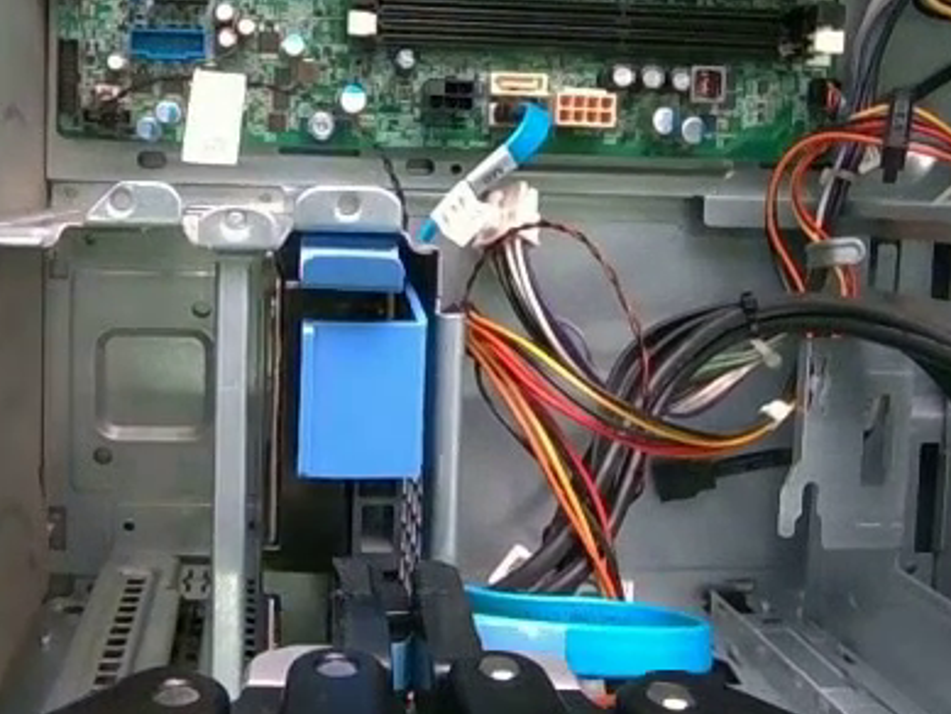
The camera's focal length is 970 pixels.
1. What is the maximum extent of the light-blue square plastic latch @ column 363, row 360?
approx. 1.5 inches
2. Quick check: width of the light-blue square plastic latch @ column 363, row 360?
approx. 0.8 inches
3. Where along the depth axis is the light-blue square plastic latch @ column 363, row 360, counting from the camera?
approx. 6.2 inches
